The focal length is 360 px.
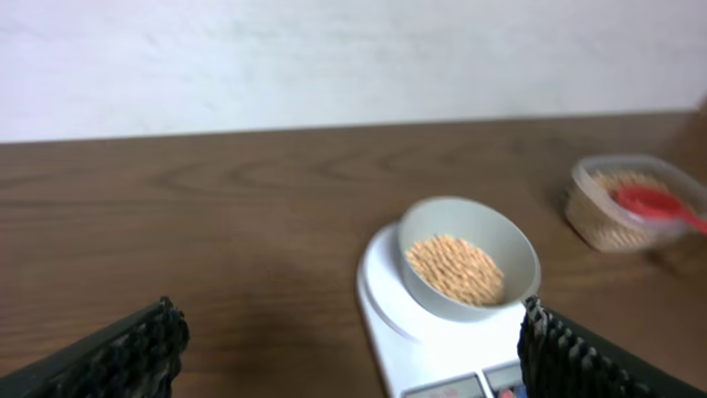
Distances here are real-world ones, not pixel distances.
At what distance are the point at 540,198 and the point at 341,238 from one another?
29.4 cm

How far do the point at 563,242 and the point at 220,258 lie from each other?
0.40 meters

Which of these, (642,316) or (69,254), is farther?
(642,316)

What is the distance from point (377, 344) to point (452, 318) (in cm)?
6.4

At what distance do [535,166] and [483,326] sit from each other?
13.49 inches

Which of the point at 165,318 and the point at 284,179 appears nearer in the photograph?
the point at 165,318

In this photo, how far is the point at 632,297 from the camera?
0.39 meters

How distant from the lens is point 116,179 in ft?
1.39

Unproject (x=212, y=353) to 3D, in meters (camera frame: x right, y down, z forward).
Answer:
(-0.118, 0.126, 0.294)

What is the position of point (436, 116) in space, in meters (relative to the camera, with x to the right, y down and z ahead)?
(0.140, -0.143, 0.620)

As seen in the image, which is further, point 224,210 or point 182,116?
point 182,116

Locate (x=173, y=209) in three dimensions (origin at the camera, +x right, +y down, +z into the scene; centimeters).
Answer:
(-20.5, 1.1, 40.2)

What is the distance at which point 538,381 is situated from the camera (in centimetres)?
9.2

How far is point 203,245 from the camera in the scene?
37.0cm

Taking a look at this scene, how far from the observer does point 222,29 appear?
430mm

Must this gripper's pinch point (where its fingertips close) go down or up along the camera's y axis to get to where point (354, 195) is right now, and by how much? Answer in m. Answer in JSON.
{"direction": "up", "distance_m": 0.039}

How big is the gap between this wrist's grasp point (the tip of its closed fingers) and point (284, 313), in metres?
0.25

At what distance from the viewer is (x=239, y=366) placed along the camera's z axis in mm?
288

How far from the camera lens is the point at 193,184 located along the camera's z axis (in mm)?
435

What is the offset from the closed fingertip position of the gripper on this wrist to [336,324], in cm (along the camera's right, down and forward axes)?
(-1.7, 8.0, 23.1)

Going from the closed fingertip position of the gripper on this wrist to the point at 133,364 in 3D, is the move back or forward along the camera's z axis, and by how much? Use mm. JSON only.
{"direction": "back", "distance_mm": 18}

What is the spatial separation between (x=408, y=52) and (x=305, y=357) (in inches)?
16.79

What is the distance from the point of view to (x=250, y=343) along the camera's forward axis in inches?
11.95

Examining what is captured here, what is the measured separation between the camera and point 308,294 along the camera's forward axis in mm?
344

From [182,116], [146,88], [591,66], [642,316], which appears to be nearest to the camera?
[642,316]

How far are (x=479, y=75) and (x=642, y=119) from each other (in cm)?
42.7

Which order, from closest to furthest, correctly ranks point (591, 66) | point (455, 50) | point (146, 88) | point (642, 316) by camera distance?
point (642, 316) → point (146, 88) → point (455, 50) → point (591, 66)
